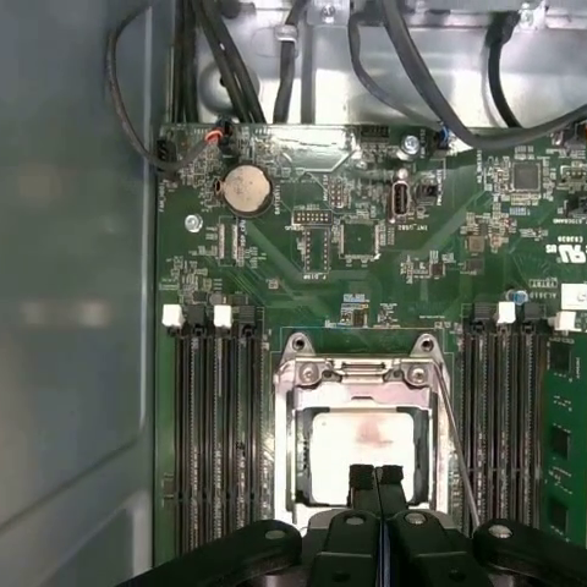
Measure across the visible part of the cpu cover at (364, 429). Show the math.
Real size ≈ 7.5 cm
Opposite edges: (275, 429), (448, 429)
Size in the image = 448 − 275 = 173 px
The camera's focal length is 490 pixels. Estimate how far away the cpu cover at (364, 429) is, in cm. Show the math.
Distance = focal length × real size ÷ size in the image = 490 × 7.5 ÷ 173 = 21.2 cm
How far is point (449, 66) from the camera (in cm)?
22.8
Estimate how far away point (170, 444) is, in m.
0.21
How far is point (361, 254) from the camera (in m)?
0.21
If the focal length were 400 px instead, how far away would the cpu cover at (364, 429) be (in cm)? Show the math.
Distance = focal length × real size ÷ size in the image = 400 × 7.5 ÷ 173 = 17.3 cm
